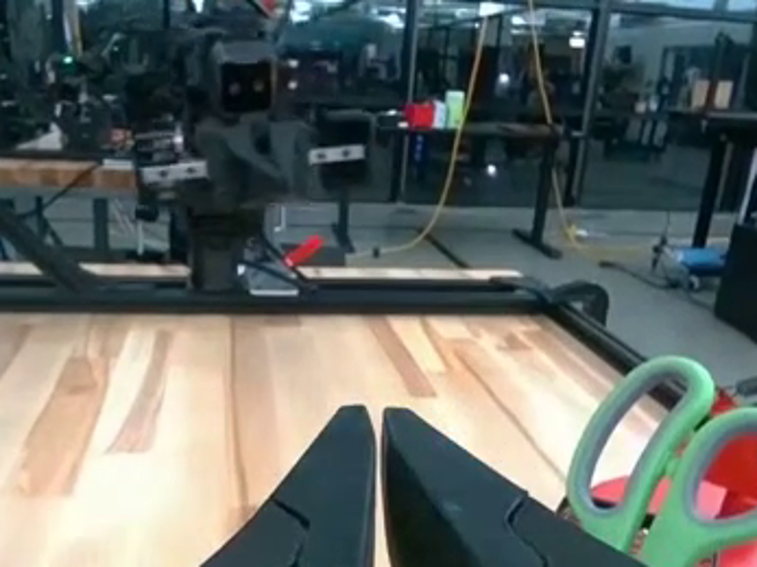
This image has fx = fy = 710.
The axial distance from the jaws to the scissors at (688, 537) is 9.5 cm.
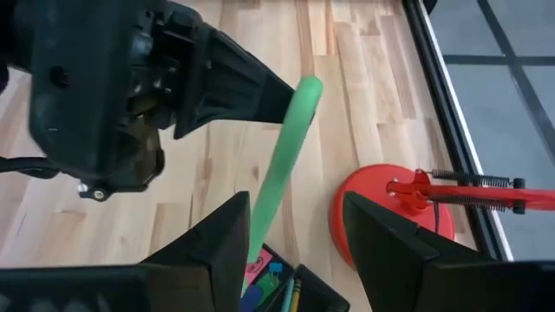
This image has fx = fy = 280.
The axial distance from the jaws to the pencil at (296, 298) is 13.6 cm.
